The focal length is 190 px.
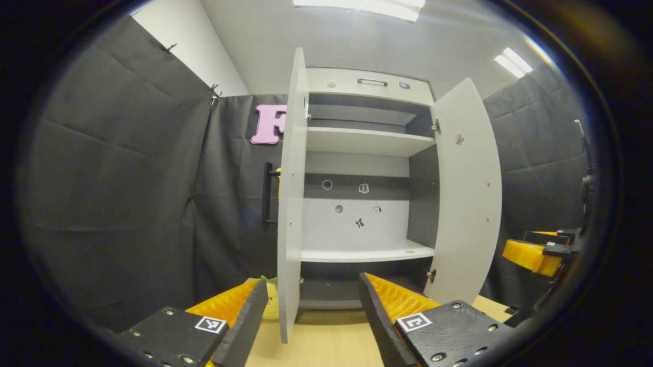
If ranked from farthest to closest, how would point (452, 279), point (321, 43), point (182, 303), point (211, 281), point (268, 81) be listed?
point (268, 81) > point (321, 43) > point (211, 281) > point (182, 303) > point (452, 279)

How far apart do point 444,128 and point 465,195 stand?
0.917 ft

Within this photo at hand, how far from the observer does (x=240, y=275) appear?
1.038 meters

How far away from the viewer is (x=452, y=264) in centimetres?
47.7

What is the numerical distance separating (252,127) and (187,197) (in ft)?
2.124

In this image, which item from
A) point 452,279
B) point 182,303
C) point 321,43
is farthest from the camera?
point 321,43

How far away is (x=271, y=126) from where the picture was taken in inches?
45.37

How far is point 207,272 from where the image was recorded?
0.972 meters

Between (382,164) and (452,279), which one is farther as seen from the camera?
(382,164)

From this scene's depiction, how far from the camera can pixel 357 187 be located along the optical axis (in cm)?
89.2

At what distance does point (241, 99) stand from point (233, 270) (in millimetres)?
1368

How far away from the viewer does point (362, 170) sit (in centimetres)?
89.8

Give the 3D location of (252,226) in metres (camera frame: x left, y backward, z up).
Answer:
(0.447, -1.066, -0.297)

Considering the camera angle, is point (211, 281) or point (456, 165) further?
point (211, 281)

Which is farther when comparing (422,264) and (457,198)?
(422,264)

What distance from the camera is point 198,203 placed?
3.250 feet

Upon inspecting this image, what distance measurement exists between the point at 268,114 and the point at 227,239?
0.968m

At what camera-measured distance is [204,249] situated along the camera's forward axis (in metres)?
0.978

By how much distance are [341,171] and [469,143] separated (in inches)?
22.75

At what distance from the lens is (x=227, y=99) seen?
3.710 feet

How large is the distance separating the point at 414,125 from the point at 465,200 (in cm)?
49.9

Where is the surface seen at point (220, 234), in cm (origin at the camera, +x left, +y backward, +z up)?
(65.5, -101.8, -36.1)

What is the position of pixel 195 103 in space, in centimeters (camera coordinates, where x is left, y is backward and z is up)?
(83.0, -91.6, 59.8)
